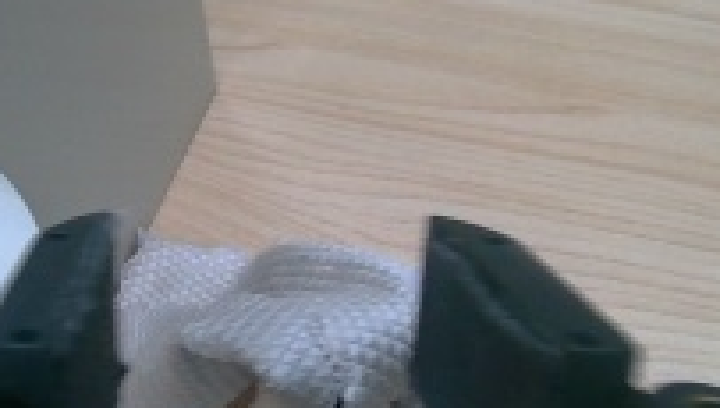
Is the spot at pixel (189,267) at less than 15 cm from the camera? no
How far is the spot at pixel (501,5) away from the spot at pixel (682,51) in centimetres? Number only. 6.2
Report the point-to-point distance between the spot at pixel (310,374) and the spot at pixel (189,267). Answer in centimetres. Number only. 10.3
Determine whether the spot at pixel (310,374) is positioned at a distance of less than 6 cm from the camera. no
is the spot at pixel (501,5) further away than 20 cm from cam yes
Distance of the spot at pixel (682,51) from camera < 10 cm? no
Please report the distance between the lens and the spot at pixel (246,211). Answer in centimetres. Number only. 24.3
